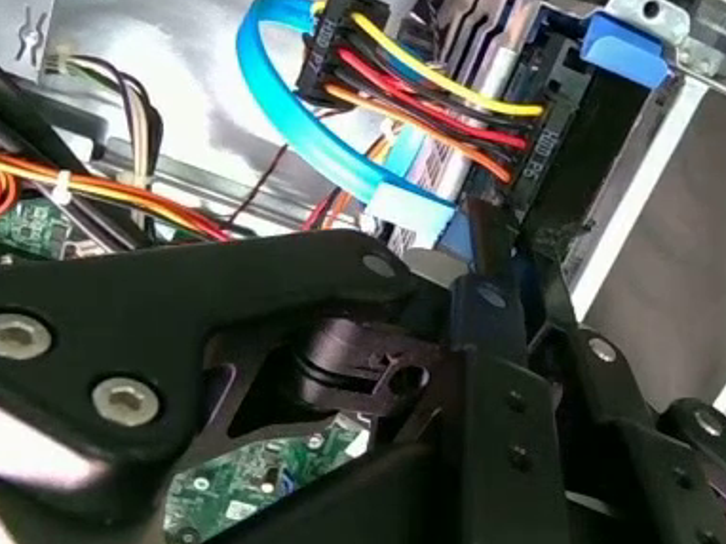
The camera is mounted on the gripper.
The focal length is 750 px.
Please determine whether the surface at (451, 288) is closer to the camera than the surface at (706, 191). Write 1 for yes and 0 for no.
1
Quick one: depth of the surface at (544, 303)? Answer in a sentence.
The z-distance from the camera to the surface at (544, 303) is 0.132 m.
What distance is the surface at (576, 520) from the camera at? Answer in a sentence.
The surface at (576, 520) lies at roughly 0.086 m from the camera.
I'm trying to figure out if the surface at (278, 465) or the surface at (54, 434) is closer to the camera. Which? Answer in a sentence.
Comparing the surface at (278, 465) and the surface at (54, 434), the smaller distance from the camera belongs to the surface at (54, 434).
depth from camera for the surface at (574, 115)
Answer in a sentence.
From the lens, the surface at (574, 115) is about 0.150 m away.
